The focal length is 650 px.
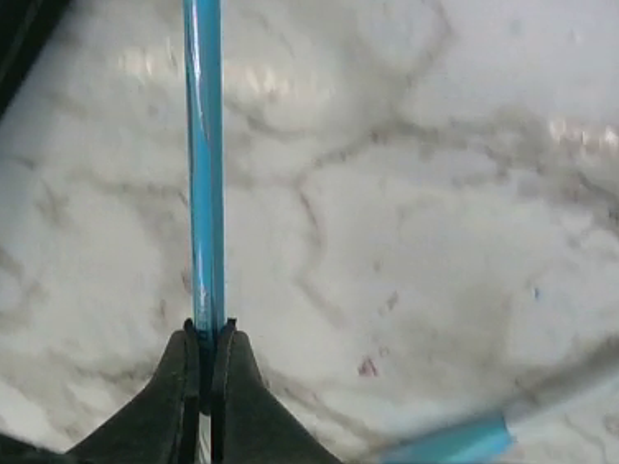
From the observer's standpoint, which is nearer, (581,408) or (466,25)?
(466,25)

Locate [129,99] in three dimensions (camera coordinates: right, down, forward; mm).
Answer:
(-58, -43, 205)

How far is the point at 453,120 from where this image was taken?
188 mm

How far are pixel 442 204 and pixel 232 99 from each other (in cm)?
7.1

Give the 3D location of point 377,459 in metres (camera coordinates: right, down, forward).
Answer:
(0.027, 0.091, 0.256)

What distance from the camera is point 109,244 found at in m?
0.235

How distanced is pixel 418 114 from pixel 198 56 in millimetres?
89

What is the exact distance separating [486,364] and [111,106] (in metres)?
0.152

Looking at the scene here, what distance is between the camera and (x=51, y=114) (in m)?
0.214

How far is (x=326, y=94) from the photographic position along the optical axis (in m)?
0.191

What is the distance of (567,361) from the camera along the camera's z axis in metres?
0.216

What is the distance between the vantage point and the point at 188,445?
3.24 inches

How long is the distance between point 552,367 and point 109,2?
0.597 feet

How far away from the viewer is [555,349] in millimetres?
215

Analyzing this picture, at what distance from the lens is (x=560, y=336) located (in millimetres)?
213

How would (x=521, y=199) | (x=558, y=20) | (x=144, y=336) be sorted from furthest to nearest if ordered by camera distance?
(x=144, y=336) → (x=521, y=199) → (x=558, y=20)

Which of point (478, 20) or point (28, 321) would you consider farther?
point (28, 321)

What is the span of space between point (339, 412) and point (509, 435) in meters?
0.062

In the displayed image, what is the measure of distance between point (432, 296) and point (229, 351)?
0.106 meters

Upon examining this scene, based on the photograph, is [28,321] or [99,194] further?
[28,321]

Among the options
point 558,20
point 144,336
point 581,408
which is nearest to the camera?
point 558,20

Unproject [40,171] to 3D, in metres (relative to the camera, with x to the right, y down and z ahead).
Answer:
(-0.097, -0.022, 0.226)

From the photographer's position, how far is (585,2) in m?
0.167
